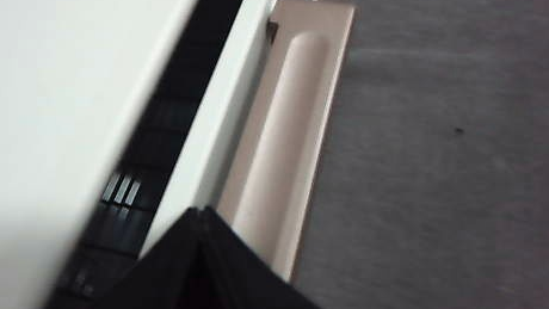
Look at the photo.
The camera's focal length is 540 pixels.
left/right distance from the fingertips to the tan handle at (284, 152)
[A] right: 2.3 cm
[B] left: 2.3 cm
[A]

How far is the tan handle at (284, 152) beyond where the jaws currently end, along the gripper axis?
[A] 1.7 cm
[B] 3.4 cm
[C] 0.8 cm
[B]

